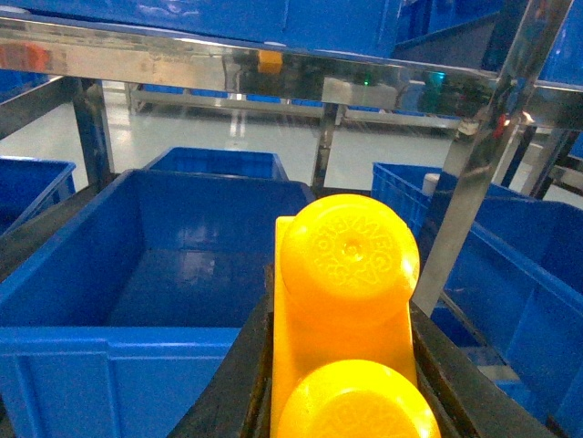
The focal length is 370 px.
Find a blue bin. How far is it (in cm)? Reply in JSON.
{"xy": [124, 314], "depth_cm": 57.4}
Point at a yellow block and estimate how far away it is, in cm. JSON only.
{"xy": [347, 255], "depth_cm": 6.7}
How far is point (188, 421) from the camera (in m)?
0.060
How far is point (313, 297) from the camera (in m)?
0.068
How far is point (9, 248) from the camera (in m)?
0.728
